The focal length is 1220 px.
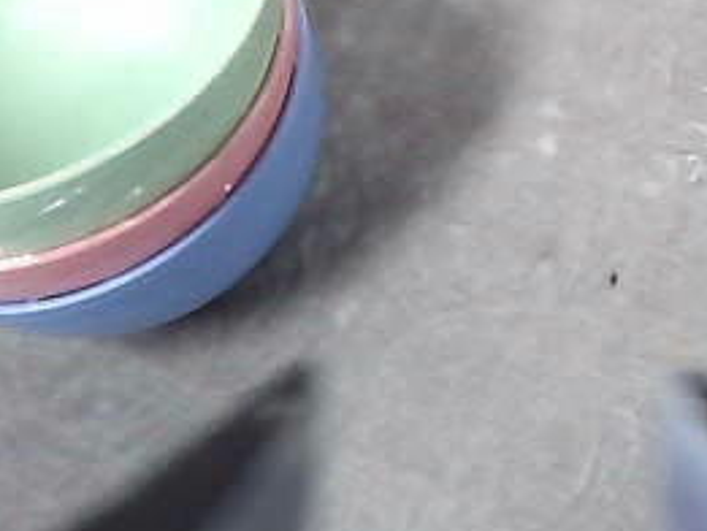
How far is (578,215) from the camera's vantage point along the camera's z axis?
0.386 metres

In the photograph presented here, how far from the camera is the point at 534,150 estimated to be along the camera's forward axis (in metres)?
0.401

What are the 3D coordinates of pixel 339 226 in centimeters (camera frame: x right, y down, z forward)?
(-0.5, -1.3, 41.2)

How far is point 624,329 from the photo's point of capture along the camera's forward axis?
1.195 ft

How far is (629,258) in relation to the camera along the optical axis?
374 millimetres

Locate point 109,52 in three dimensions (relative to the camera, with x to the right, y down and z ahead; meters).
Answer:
(-0.085, -0.075, 0.434)

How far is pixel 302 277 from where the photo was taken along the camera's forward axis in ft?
1.337

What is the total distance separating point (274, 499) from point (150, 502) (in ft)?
0.053

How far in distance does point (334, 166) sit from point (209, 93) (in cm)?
11.7

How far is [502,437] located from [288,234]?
10.5cm

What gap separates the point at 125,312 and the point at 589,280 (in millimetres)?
138

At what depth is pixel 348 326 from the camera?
39.4 cm

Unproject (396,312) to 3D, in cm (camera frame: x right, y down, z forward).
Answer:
(1.4, 1.5, 39.1)

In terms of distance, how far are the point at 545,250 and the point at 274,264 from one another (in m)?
0.091

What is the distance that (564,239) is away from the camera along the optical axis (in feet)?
1.258

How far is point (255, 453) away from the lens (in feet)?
0.353

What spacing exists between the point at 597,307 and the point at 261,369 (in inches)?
4.27

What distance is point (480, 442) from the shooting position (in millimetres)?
364
